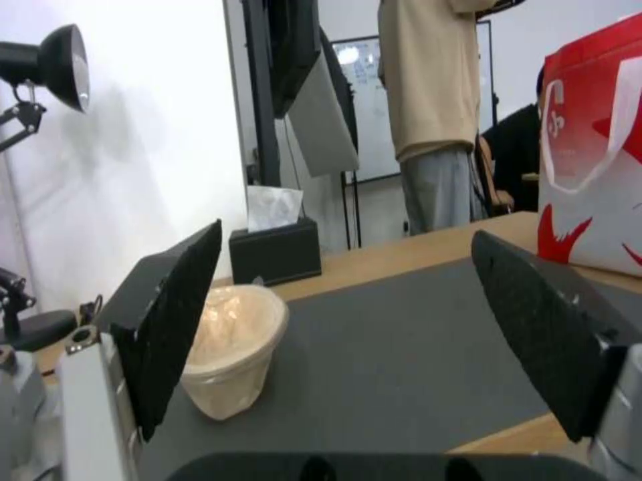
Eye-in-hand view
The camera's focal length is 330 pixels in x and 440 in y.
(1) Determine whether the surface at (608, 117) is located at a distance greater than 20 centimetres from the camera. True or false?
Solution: true
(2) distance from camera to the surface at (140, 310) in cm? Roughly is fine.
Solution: 8
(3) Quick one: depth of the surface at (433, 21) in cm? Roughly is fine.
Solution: 121
